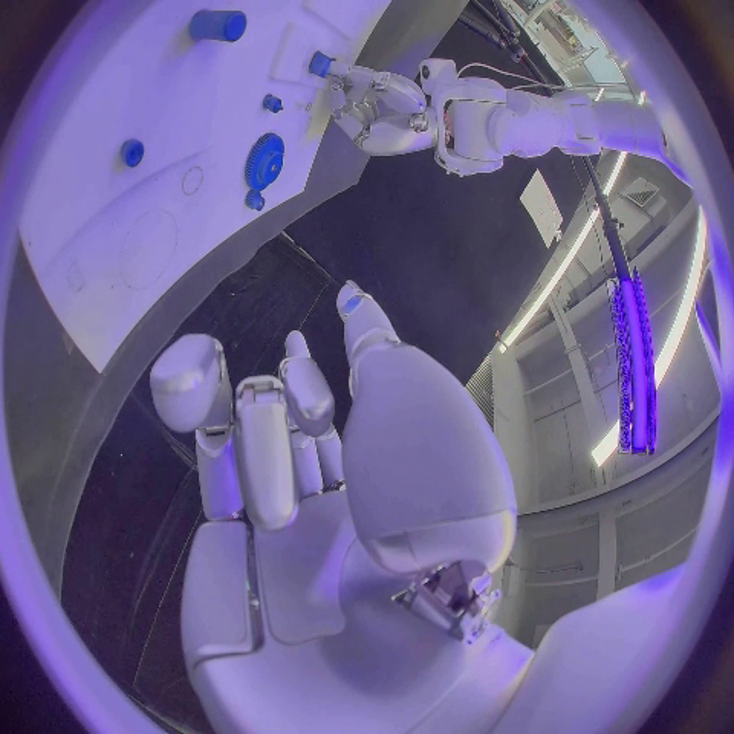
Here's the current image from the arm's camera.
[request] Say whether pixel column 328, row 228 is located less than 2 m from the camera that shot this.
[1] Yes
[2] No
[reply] 1
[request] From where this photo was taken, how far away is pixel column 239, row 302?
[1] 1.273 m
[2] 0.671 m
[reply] 2
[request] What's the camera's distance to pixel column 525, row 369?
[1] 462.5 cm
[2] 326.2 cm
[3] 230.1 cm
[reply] 3
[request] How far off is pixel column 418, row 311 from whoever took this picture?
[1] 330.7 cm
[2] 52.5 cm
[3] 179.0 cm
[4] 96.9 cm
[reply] 4
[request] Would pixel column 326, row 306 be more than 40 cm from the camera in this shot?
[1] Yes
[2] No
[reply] 1
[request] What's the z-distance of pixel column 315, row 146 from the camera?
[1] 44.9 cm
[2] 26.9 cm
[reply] 2
